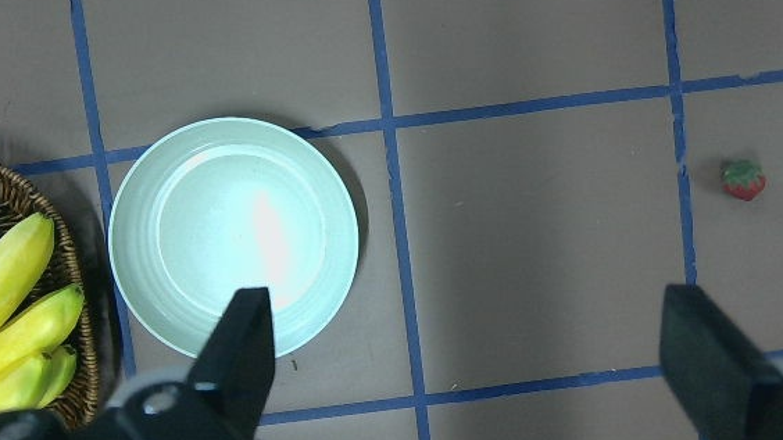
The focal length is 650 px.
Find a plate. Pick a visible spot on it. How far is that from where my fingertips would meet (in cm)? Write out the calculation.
Where the fingertips would meet: at (466, 300), depth ≈ 15.9 cm
Plate: at (231, 204), depth ≈ 52.5 cm
Forward = object depth - fingertip depth = 52.5 - 15.9 = 36.6 cm
Right of the fingertips ≈ -16.4 cm
Down from the fingertips ≈ 1.1 cm
Distance = √(forward² + right² + down²) = √(36.6² + (-16.4)² + 1.1²) = 40.1 cm
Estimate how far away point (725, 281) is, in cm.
54.6
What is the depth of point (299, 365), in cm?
54.3
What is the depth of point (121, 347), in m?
0.538
